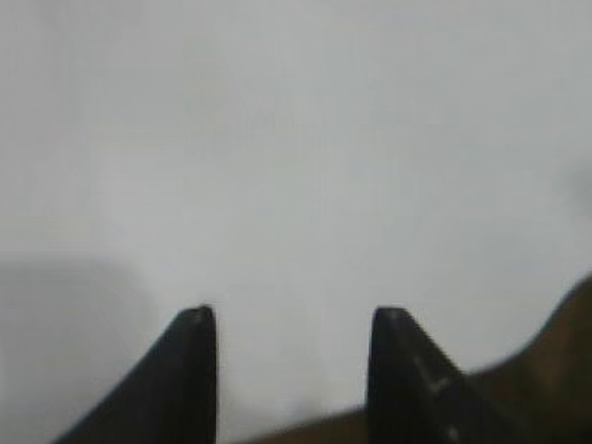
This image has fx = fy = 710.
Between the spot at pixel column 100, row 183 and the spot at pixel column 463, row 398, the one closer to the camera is the spot at pixel column 463, row 398.
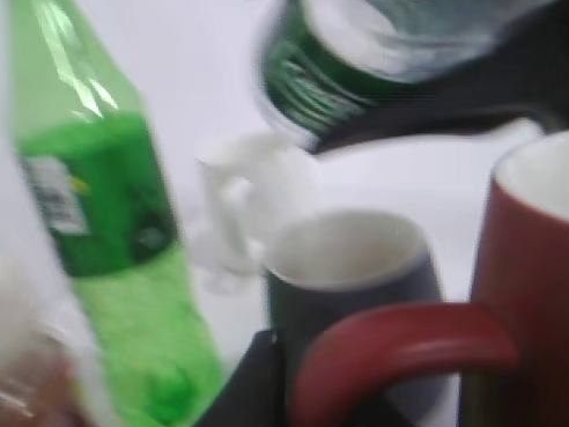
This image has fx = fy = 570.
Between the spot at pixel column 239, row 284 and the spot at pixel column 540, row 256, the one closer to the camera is the spot at pixel column 540, row 256.
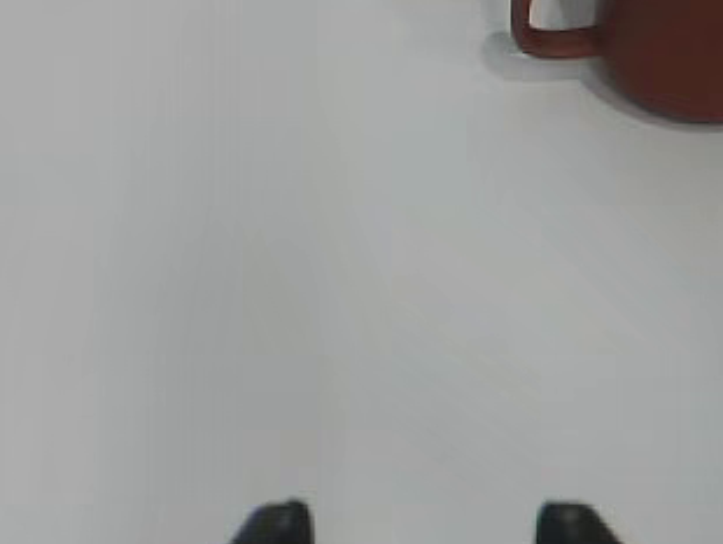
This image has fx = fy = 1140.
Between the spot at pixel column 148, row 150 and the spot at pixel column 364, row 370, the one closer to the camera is the spot at pixel column 364, row 370.
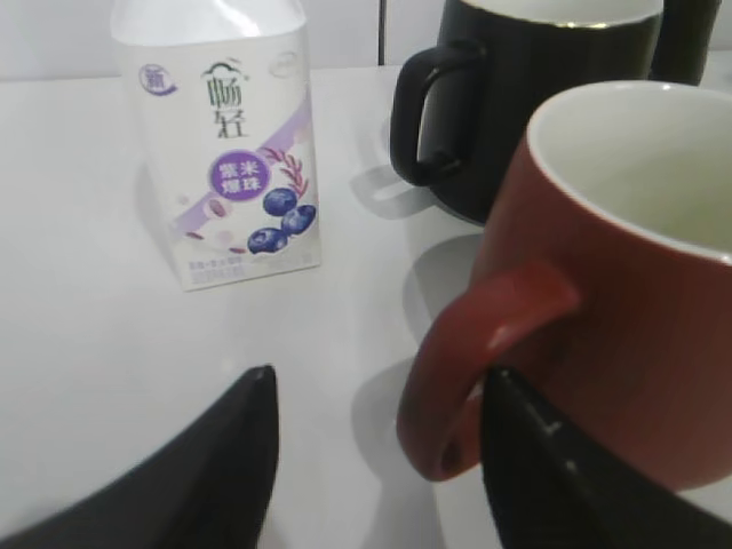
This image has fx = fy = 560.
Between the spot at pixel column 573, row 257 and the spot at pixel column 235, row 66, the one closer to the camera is the spot at pixel column 573, row 257.
